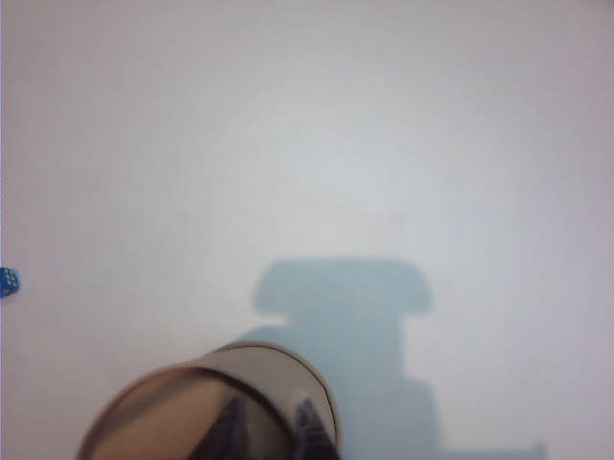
Q: What's the spatial distance between point column 356, row 204 and the tan paper cup seen at column 183, row 407?
A. 0.084 m B. 0.154 m C. 0.282 m
A: B
Q: What's the camera depth reading for point column 480, row 24?
A. 0.276 m B. 0.575 m
A: A
Q: Say which is more distant from the camera: point column 413, row 365 or point column 418, row 146.
A. point column 413, row 365 B. point column 418, row 146
A: B
Q: Compare the depth of the tan paper cup seen at column 183, row 407 and the bright blue die seen at column 8, row 282. Which is farther?
A. the tan paper cup B. the bright blue die
A: B
Q: Figure out whether point column 537, row 64 or point column 2, row 249 is nearer the camera.
A. point column 2, row 249 B. point column 537, row 64
A: A
Q: How far from the camera would you say point column 356, row 204 is?
A. 0.237 m B. 0.350 m C. 0.160 m D. 0.108 m
A: A
Q: Is point column 86, row 193 less than 0.1 m out from the lens?
A. Yes B. No
A: B
